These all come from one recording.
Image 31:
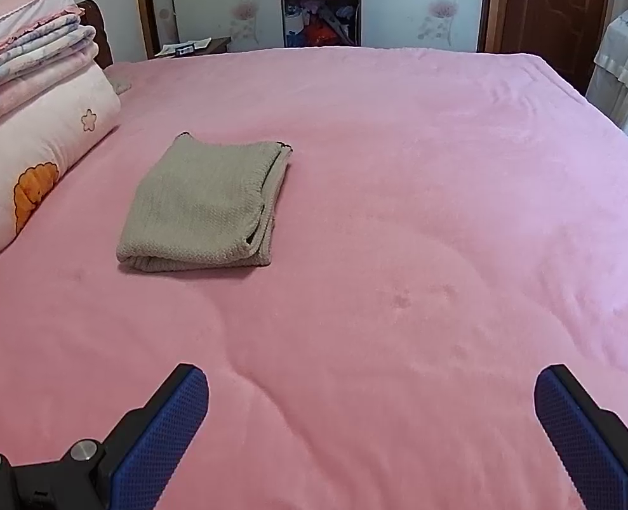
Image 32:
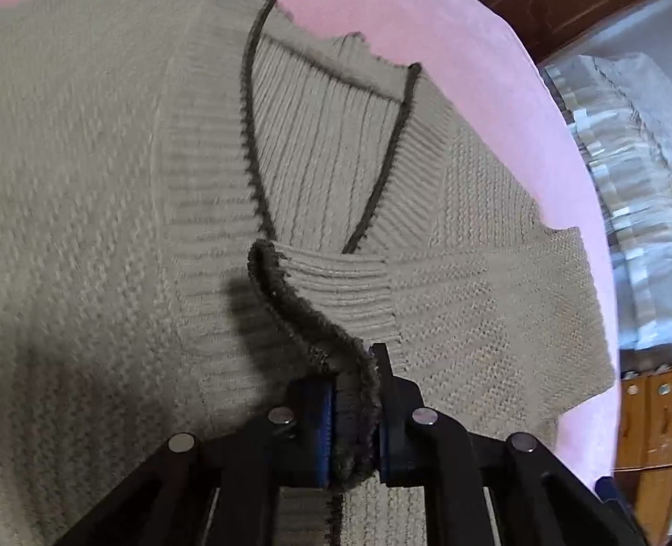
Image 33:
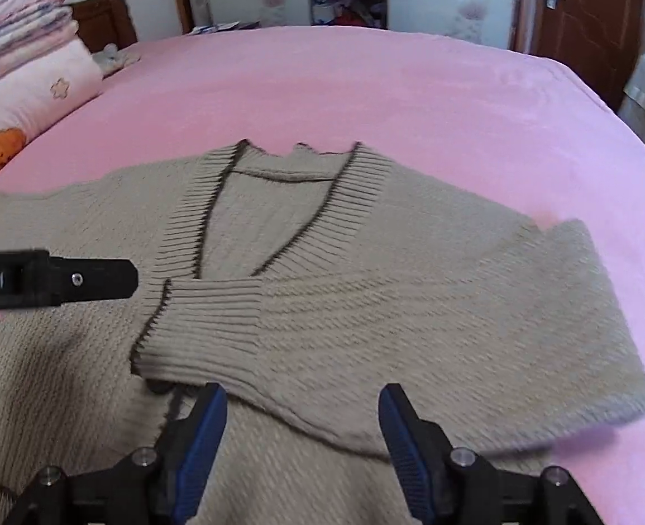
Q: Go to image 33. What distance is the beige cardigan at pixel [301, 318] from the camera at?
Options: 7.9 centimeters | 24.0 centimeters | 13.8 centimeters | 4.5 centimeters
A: 24.0 centimeters
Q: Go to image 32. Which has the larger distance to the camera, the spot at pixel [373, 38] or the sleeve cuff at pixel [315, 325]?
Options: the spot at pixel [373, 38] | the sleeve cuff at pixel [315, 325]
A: the spot at pixel [373, 38]
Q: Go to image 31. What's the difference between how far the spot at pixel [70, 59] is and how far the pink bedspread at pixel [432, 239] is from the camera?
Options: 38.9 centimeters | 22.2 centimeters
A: 22.2 centimeters
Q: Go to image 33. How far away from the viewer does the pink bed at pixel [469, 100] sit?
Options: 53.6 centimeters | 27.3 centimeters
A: 53.6 centimeters
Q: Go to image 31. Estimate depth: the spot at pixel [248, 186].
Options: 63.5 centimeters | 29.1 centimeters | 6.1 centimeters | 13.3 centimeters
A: 63.5 centimeters
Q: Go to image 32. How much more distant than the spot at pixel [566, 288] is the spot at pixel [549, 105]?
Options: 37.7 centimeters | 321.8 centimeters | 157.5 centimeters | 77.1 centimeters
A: 37.7 centimeters
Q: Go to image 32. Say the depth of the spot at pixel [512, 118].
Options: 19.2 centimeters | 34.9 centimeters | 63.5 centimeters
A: 34.9 centimeters
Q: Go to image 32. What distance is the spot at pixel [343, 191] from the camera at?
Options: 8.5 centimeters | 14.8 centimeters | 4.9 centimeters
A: 14.8 centimeters
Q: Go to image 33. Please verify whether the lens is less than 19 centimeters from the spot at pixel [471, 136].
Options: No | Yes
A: No
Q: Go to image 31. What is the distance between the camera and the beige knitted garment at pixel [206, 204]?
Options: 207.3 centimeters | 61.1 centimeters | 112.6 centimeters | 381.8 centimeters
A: 61.1 centimeters
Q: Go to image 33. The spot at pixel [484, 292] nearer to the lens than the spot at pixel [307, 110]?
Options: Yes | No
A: Yes
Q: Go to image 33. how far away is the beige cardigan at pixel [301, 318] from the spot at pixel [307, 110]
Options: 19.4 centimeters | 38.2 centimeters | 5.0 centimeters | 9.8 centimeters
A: 38.2 centimeters
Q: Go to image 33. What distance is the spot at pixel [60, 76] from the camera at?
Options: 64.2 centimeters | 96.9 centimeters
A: 64.2 centimeters
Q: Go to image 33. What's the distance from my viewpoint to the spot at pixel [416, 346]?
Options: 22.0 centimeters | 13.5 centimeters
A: 22.0 centimeters
